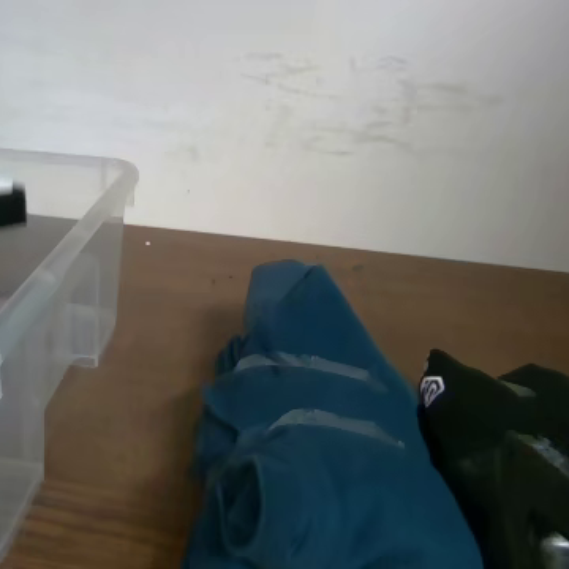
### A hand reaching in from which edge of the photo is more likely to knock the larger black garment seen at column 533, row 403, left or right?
right

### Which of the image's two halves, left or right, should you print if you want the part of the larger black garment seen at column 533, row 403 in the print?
right

